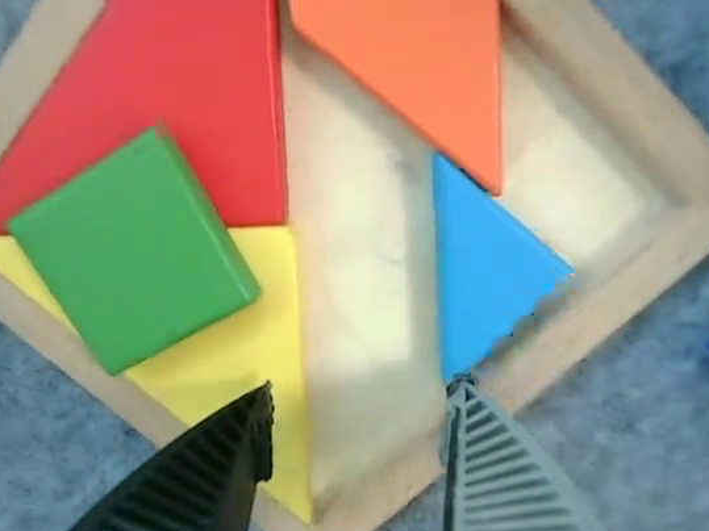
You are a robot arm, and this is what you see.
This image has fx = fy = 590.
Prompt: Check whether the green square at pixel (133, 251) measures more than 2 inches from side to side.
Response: No.

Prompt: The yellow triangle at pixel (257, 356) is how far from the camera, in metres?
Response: Estimated at 0.121 metres.

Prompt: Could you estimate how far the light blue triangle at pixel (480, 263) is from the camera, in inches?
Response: Looks like 4.4 inches.

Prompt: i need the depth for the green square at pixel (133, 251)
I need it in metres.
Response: I'd say 0.109 metres.

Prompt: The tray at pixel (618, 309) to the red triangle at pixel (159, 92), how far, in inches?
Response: roughly 3.7 inches

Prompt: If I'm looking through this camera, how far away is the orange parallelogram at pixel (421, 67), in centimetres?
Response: I'd estimate 10.2 centimetres.

